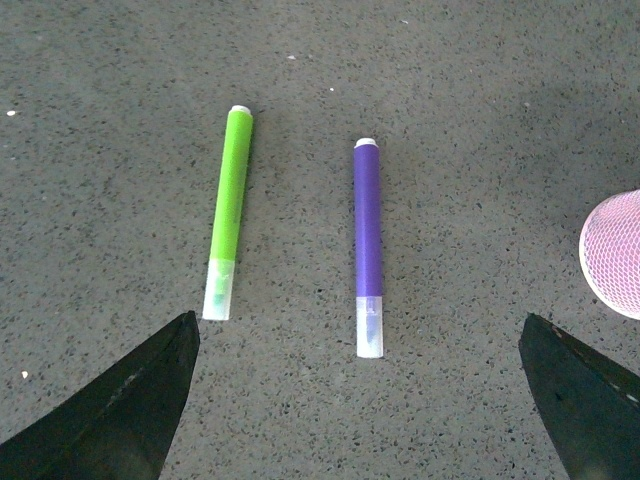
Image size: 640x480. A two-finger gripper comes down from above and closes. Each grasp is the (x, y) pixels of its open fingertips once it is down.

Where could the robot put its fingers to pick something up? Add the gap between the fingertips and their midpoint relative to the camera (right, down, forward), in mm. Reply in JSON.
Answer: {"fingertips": [[200, 209], [260, 214]], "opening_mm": 37, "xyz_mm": [-55, -21, 246]}

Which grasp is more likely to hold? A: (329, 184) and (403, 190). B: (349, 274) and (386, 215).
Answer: A

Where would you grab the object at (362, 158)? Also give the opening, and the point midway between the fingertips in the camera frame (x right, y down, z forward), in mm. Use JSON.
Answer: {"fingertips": [[337, 245], [397, 245]], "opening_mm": 37, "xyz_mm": [29, -1, 245]}

